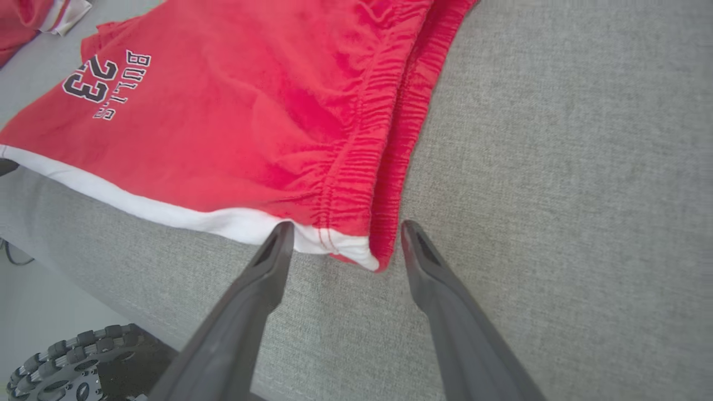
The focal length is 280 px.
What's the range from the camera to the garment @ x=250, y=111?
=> 14.9cm.
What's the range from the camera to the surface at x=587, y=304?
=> 9.6cm.
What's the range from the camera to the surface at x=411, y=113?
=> 12.9cm.
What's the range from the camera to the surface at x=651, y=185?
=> 10.0cm.
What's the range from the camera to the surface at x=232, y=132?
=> 15.1cm.
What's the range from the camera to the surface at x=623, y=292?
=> 9.4cm.
